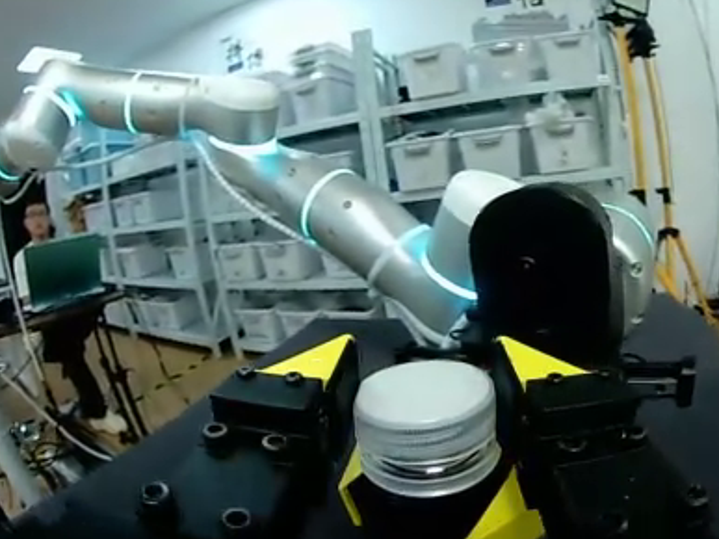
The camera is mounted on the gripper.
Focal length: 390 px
depth to the cap at pixel (426, 422):
3.2 inches
the point at (506, 381) camera range:
3.8 inches
larger camera distance the point at (138, 203) or the point at (365, 242):
the point at (138, 203)
the point at (649, 108) distance to camera:
59.6 inches
depth of the point at (454, 396):
3.5 inches
which farther the point at (355, 268) or the point at (710, 21):
the point at (710, 21)
d(the point at (365, 242), the cap at pixel (426, 422)):
13.2 inches
